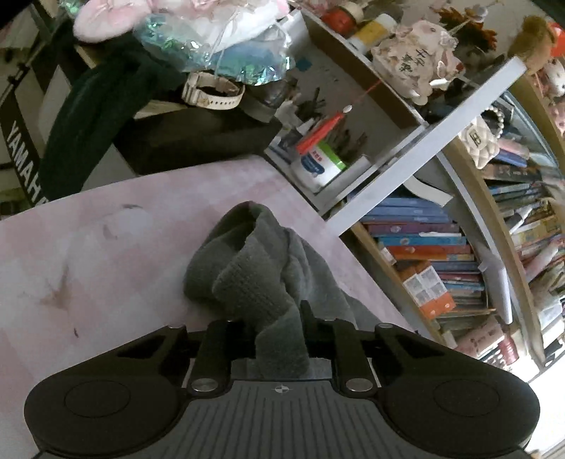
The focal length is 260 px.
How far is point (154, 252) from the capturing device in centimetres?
16.6

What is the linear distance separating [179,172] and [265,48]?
0.748 ft

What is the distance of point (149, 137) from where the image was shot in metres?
0.231

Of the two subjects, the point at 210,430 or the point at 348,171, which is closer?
the point at 210,430

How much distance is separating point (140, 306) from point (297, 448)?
12.6cm

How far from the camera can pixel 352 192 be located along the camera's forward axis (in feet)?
1.879

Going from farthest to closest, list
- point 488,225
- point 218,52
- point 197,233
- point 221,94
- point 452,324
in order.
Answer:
point 452,324
point 488,225
point 221,94
point 218,52
point 197,233

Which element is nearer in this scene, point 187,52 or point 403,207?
point 187,52

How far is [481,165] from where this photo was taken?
1.421 ft

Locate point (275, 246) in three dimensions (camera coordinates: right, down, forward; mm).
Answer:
(-5, 1, 163)

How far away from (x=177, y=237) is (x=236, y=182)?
162 millimetres

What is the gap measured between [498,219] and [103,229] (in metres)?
0.685

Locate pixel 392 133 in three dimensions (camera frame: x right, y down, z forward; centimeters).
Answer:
(32.7, -33.4, 69.8)

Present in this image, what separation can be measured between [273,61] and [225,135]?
0.128 meters

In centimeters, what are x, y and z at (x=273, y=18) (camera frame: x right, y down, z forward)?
(-1.4, -33.8, 28.9)

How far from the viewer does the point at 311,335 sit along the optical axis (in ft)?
0.321

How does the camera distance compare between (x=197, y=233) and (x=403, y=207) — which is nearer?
(x=197, y=233)

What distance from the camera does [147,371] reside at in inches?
2.39

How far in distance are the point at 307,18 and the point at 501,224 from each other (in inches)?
26.11

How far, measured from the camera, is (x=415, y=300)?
578 mm

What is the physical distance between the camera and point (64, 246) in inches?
4.36

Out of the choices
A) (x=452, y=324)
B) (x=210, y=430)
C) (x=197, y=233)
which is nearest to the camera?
(x=210, y=430)

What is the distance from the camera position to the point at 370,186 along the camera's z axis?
0.490 metres
